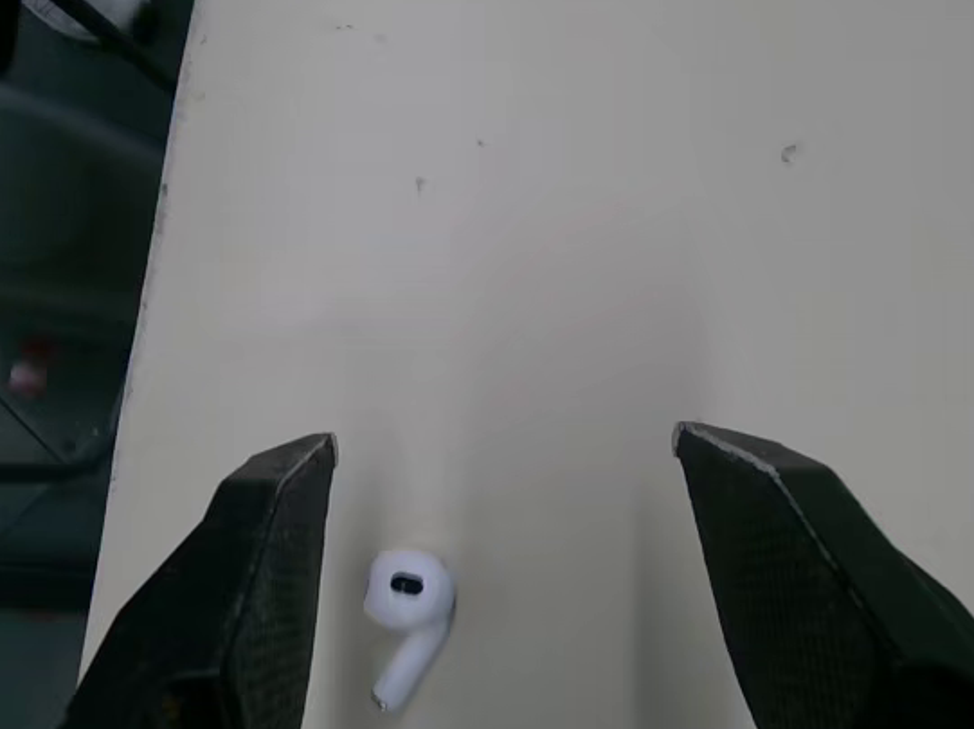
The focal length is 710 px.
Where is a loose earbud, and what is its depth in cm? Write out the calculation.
Pixel: (405, 616)
Opposite edges: (409, 549), (409, 699)
Apparent size = 699 - 549 = 150 px
Physical size ≈ 2.9 cm
Distance from the camera = focal length * physical size / apparent size = 710 * 2.9 / 150 = 13.7 cm
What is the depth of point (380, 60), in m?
0.149
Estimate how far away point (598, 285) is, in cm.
14.6
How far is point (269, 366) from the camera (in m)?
0.144
